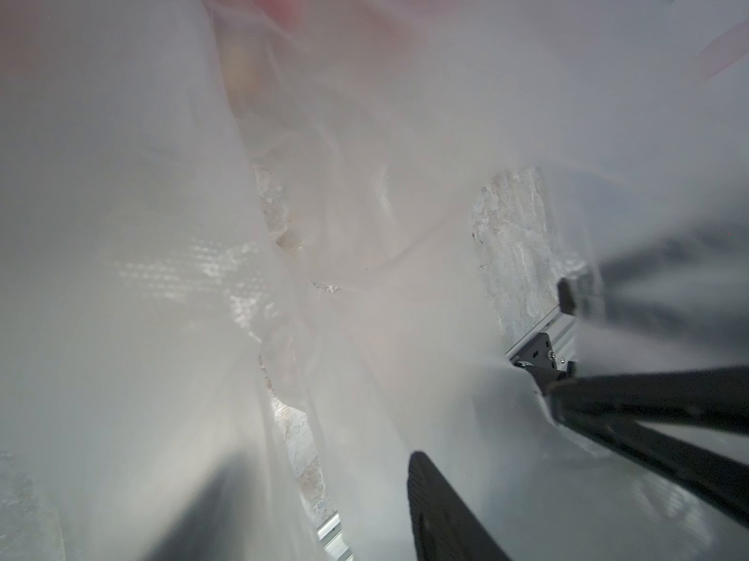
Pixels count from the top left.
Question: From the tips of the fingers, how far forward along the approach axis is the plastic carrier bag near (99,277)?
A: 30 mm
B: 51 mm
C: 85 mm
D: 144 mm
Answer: D

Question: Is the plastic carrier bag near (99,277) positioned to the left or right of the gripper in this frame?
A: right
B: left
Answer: B

